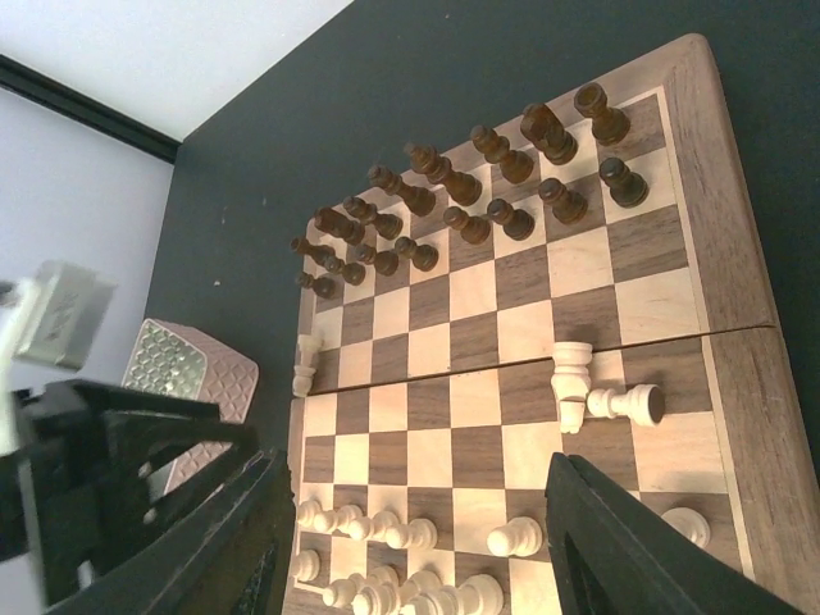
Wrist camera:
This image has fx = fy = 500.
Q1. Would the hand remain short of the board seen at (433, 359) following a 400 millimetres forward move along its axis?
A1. No

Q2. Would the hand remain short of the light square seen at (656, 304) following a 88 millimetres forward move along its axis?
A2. Yes

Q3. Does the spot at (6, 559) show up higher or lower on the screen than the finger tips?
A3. Lower

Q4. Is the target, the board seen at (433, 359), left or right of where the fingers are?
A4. right

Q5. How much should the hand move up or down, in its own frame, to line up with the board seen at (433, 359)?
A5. 77 millimetres down

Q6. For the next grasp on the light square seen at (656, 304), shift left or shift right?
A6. right

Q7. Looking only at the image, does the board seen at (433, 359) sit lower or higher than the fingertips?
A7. Higher

